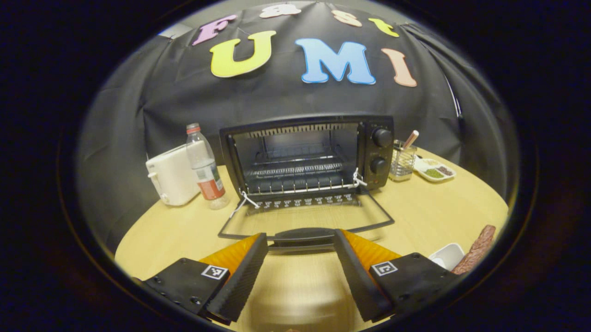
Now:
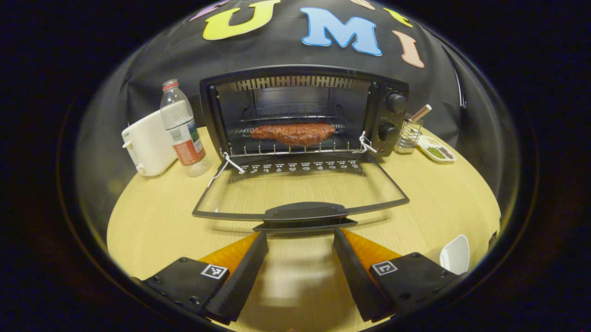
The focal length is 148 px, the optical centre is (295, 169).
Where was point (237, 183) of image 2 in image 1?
[253, 216]
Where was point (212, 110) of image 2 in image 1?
[231, 156]
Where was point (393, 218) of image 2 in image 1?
[385, 237]
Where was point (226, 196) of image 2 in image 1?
[243, 226]
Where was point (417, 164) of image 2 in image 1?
[414, 188]
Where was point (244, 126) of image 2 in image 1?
[257, 168]
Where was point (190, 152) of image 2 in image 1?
[213, 190]
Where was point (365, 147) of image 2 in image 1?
[358, 182]
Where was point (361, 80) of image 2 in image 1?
[350, 122]
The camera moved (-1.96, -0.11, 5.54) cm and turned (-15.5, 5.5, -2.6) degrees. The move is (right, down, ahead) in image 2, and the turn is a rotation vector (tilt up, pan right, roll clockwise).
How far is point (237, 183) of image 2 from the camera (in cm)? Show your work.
Match in image 1: (253, 216)
Lens distortion: too large to triangulate
Depth: about 25.8 cm
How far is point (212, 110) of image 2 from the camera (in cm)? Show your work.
Match in image 1: (231, 156)
Lens distortion: too large to triangulate
Depth: about 19.9 cm
